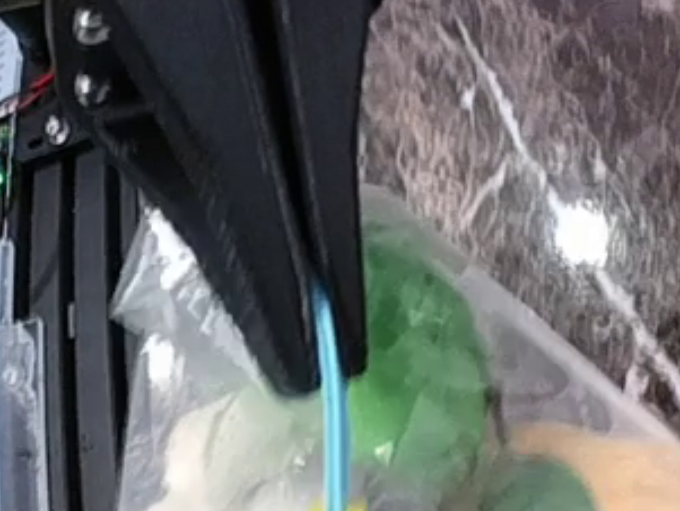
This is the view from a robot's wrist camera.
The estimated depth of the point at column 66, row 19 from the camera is 11.7 cm.
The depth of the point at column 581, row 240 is 30.8 cm.
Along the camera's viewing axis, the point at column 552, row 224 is 31.4 cm out.
